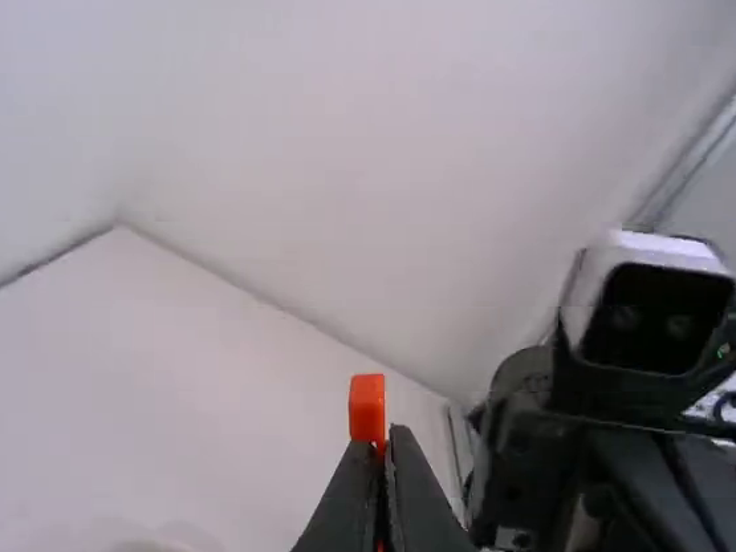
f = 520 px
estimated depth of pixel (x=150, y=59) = 75 centimeters.
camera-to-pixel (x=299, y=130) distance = 86 centimeters.
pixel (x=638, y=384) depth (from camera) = 18 centimeters.
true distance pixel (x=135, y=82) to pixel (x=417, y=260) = 53 centimeters.
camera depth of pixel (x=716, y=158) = 78 centimeters.
